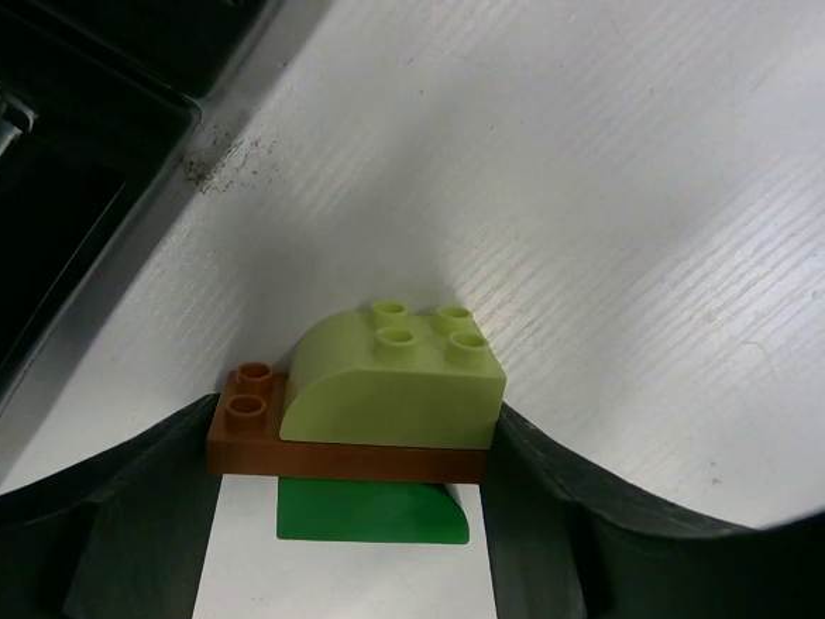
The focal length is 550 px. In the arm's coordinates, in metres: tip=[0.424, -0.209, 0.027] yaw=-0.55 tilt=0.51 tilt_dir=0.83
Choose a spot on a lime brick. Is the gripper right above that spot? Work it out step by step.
Lime brick: pixel (395, 374)
Where the gripper would land: (347, 409)
Error right in the picture ≈ 0.007 m
Error up in the picture ≈ 0.024 m
Picture right, in the arm's axes = (cos(yaw), sin(yaw)) = (cos(-0.55), sin(-0.55)) = (0.853, -0.523)
Picture up, in the arm's axes = (-sin(yaw), cos(yaw)) = (0.523, 0.853)
Move = error right × picture right + error up × picture up = 0.007 × (0.853, -0.523) + 0.024 × (0.523, 0.853) = (0.019, 0.017) m
New position = tip + move = (0.424, -0.209) + (0.019, 0.017) = (0.443, -0.192) m
Length of the move = √(0.019² + 0.017²) = 0.025 m
Lined up (within 0.02 m)? 0.025 ≥ 0.02, so no
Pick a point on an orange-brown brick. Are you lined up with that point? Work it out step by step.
Orange-brown brick: pixel (247, 425)
Where the gripper would land: (347, 409)
Error right in the picture ≈ -0.024 m
Error up in the picture ≈ 0.010 m, ignoring height (the point only appears below the landing spot because of the viewpoint)
Picture right, in the arm's axes = (cos(yaw), sin(yaw)) = (cos(-0.55), sin(-0.55)) = (0.853, -0.523)
Picture up, in the arm's axes = (-sin(yaw), cos(yaw)) = (0.523, 0.853)
Move = error right × picture right + error up × picture up = -0.024 × (0.853, -0.523) + 0.010 × (0.523, 0.853) = (-0.015, 0.021) m
New position = tip + move = (0.424, -0.209) + (-0.015, 0.021) = (0.409, -0.188) m
Length of the move = √((-0.015)² + 0.021²) = 0.026 m
Lined up (within 0.02 m)? 0.026 ≥ 0.02, so no
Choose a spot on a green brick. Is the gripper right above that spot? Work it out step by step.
Green brick: pixel (367, 512)
Where the gripper would land: (347, 409)
Error right in the picture ≈ 0.003 m
Error up in the picture ≈ -0.012 m
Picture right, in the arm's axes = (cos(yaw), sin(yaw)) = (cos(-0.55), sin(-0.55)) = (0.853, -0.523)
Picture up, in the arm's axes = (-sin(yaw), cos(yaw)) = (0.523, 0.853)
Move = error right × picture right + error up × picture up = 0.003 × (0.853, -0.523) + (-0.012) × (0.523, 0.853) = (-0.004, -0.012) m
New position = tip + move = (0.424, -0.209) + (-0.004, -0.012) = (0.420, -0.221) m
Length of the move = √((-0.004)² + (-0.012)²) = 0.013 m
Lined up (within 0.02 m)? 0.013 < 0.02, so yes
